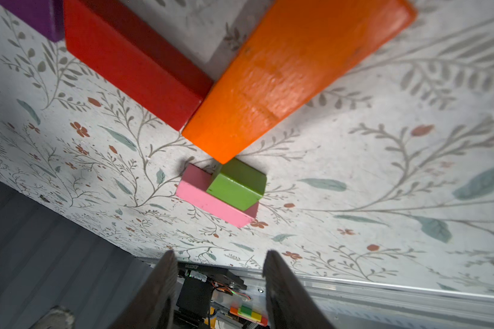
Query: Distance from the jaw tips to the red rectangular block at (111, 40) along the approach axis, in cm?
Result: Looks like 2.4cm.
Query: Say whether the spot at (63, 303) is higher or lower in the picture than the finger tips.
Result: In the picture, the spot at (63, 303) appears lower than the finger tips.
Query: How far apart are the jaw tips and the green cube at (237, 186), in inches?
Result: Roughly 1.6in.
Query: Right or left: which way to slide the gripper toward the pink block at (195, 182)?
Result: Left.
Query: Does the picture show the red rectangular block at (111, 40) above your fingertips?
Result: Yes.
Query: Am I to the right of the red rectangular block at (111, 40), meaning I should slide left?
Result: yes
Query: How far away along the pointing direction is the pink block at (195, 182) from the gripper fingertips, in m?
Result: Approximately 0.055m.
